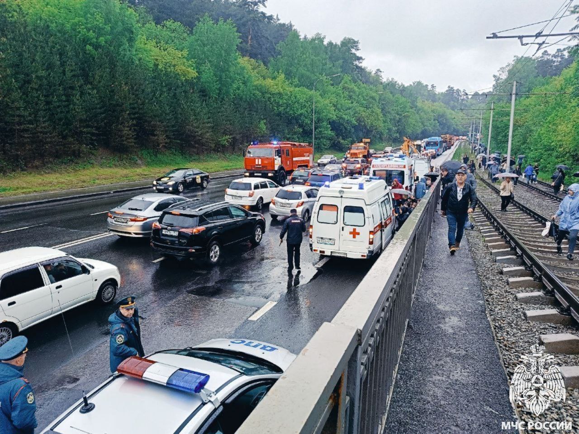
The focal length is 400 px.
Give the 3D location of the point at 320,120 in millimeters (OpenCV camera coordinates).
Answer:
(5205, -15989, 66500)

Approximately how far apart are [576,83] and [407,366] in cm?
3386

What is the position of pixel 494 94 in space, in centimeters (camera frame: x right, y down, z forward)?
(1128, -675, 2208)

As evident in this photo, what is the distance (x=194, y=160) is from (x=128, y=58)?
39.6ft

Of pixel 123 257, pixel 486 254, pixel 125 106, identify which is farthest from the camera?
pixel 125 106

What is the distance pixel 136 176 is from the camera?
107 ft

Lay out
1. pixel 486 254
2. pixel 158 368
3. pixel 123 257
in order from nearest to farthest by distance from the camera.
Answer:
pixel 158 368, pixel 486 254, pixel 123 257

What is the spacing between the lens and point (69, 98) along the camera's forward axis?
3203cm

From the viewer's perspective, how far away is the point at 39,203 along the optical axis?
21078 mm

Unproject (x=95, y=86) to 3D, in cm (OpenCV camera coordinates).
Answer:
(-1661, -1116, 3434)

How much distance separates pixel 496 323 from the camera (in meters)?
5.71

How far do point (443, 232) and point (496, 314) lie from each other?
20.3 feet

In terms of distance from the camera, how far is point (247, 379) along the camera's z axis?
11.7ft

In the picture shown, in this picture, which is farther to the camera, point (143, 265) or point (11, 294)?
point (143, 265)

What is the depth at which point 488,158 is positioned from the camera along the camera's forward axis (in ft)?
144

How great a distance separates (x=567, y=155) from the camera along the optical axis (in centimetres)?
3064

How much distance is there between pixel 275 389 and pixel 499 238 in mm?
12344

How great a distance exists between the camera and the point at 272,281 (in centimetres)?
1042

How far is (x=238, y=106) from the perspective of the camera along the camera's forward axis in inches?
2180

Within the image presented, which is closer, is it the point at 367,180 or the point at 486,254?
the point at 486,254

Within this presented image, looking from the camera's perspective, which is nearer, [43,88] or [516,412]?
[516,412]

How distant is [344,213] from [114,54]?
120 feet

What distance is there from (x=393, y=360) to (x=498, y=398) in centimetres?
124
